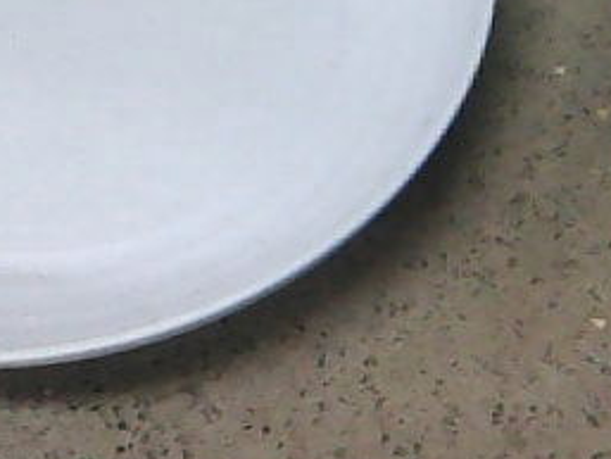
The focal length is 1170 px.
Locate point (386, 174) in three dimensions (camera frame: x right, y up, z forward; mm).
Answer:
(19, 13, 269)

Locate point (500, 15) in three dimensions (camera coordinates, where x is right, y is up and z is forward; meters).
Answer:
(0.053, 0.058, 0.319)

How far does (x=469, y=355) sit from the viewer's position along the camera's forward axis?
268 mm

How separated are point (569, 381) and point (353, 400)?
0.163 feet

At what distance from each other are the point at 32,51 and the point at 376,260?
10.7 centimetres

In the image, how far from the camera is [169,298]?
264 millimetres

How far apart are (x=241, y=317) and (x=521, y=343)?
0.217ft

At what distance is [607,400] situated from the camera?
0.261m

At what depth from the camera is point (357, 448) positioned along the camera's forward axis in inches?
10.17

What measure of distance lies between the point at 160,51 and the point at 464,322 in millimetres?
108

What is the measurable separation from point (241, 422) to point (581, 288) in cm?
8.6

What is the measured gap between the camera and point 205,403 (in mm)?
265

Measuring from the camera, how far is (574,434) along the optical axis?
0.845 ft

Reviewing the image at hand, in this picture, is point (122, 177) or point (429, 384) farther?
point (122, 177)

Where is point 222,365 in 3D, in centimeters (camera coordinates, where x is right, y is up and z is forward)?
(-1.9, -3.1, 27.0)

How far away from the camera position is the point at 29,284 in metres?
0.277

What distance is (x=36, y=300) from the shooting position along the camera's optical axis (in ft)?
0.896

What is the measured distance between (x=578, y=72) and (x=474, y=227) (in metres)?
0.056

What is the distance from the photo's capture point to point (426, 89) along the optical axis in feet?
0.928

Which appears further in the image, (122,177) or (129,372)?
(122,177)
